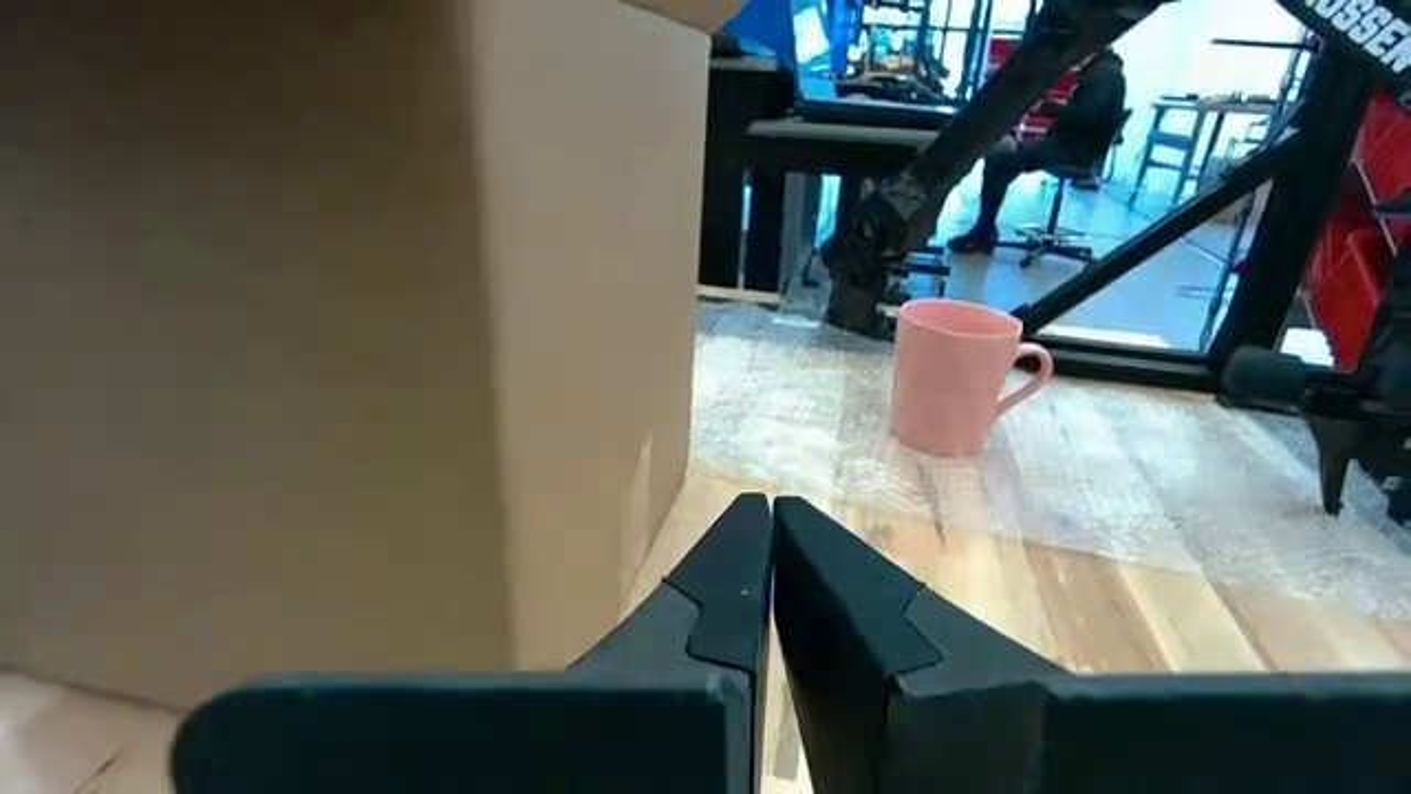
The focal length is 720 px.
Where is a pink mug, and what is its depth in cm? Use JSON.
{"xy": [957, 338], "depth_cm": 48.5}
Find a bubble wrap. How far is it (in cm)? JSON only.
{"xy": [1125, 473], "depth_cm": 51.2}
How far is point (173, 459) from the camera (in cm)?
21.7
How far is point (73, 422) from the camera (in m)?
0.219
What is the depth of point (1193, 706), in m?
0.035
